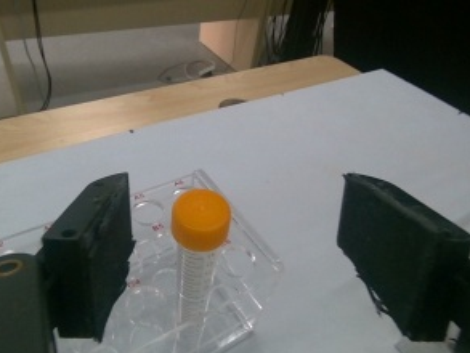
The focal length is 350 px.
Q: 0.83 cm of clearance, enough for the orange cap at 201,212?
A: No
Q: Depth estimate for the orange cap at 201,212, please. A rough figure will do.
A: About 5 in
